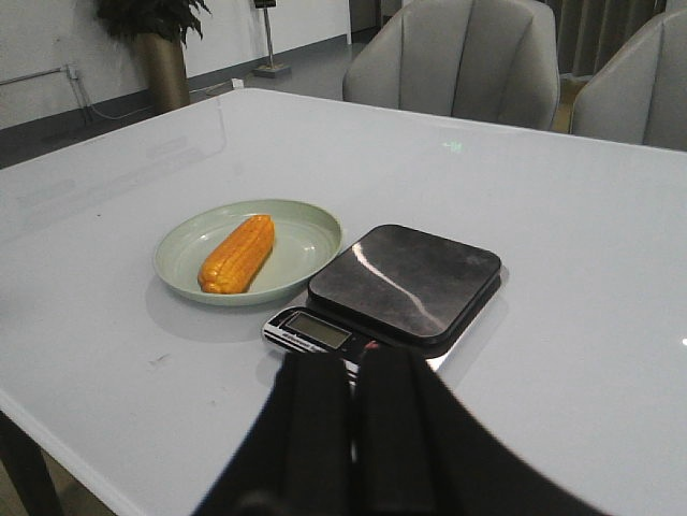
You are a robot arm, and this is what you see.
The surface at (669,126) lies at roughly 1004mm from the camera.
Along the camera's viewing axis, the surface at (177,217) is 681mm out.
The direct distance between the surface at (589,103) and the surface at (669,126) works out to 156mm.
Measured from the camera, the closer of the surface at (589,103) and the surface at (112,333) is the surface at (112,333).
